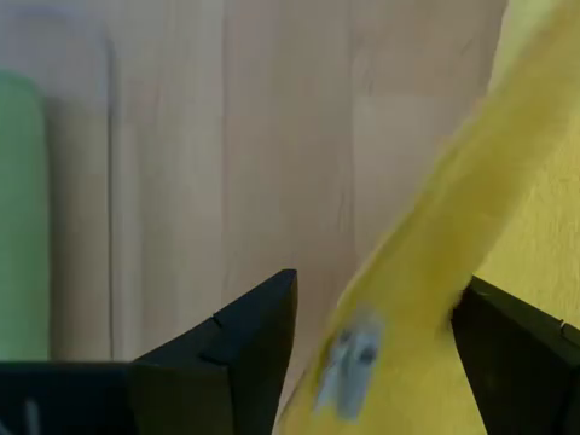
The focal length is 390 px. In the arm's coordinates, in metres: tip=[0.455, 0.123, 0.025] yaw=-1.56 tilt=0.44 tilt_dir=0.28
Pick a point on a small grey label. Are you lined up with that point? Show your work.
Small grey label: pixel (355, 355)
Spot straight below the gripper: (379, 281)
Error right in the picture ≈ -0.007 m
Error up in the picture ≈ -0.024 m
Picture right, in the arm's axes = (cos(yaw), sin(yaw)) = (cos(-1.56), sin(-1.56)) = (0.011, -1.000)
Picture up, in the arm's axes = (-sin(yaw), cos(yaw)) = (1.000, 0.011)
Move = error right · picture right + error up · picture up = -0.007 · (0.011, -1.000) + (-0.024) · (1.000, 0.011) = (-0.024, 0.007) m
Target = tip + move = (0.455, 0.123) + (-0.024, 0.007) = (0.431, 0.130) m
Length of the move = √((-0.024)² + 0.007²) = 0.025 m
Lined up (within 0.02 m)? 0.025 ≥ 0.02, so no
